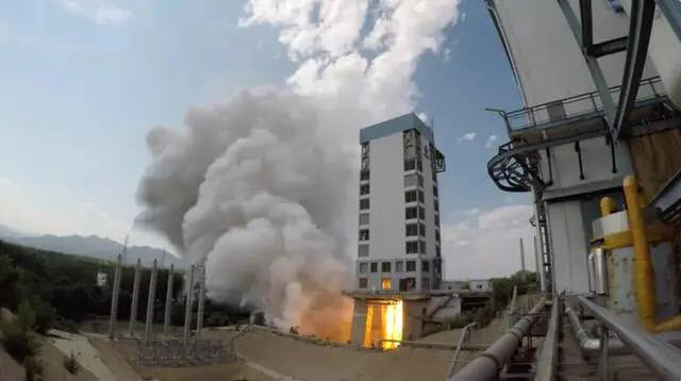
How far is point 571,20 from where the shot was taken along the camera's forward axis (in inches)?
575

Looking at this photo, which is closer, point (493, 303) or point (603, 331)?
point (603, 331)

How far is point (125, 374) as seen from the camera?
2311 centimetres

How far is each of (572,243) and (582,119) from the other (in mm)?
5520

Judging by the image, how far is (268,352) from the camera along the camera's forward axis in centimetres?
3372

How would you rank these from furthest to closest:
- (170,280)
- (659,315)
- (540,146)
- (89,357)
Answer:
(170,280) > (89,357) > (540,146) > (659,315)

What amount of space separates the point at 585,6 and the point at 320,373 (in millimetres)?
24481

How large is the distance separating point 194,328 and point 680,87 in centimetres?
5236

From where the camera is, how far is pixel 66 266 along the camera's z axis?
5506cm

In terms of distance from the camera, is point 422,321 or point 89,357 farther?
point 422,321

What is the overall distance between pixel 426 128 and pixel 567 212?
3525 centimetres

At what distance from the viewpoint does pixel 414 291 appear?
42.9m

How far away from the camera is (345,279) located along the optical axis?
52438mm

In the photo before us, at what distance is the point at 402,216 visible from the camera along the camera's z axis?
155 feet

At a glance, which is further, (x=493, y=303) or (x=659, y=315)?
(x=493, y=303)

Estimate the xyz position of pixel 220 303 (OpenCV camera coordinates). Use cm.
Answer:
(-1596, 1511, 5662)

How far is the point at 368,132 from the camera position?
53.7m

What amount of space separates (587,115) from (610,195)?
3.65 metres

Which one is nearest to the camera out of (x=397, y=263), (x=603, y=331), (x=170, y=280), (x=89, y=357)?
(x=603, y=331)

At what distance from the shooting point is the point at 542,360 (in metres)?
2.51

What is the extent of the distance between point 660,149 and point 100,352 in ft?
98.8

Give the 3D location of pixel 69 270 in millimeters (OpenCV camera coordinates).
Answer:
(-34188, 10142, 53625)

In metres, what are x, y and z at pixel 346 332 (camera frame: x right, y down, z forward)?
(0.67, 16.38, 48.97)
